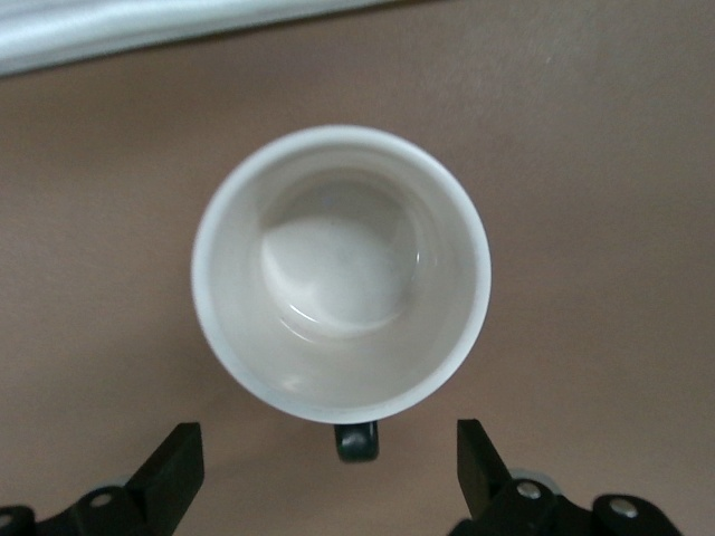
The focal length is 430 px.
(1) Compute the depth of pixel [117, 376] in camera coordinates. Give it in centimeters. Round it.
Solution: Depth: 23 cm.
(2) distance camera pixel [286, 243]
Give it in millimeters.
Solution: Roughly 215 mm from the viewpoint.
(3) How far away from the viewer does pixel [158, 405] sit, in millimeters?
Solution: The camera is 228 mm from pixel [158, 405].
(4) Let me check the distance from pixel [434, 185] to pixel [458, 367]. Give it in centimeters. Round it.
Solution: Roughly 9 cm.
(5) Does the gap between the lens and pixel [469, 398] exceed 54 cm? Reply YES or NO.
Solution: NO.
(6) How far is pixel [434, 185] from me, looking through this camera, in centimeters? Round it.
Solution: 21 cm from the camera.
